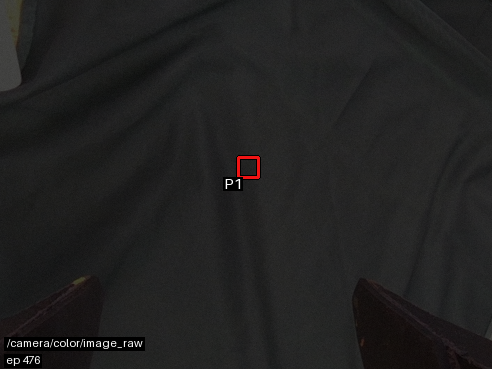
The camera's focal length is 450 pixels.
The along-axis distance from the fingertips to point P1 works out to 140mm.
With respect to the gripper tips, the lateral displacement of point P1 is 12mm to the right.
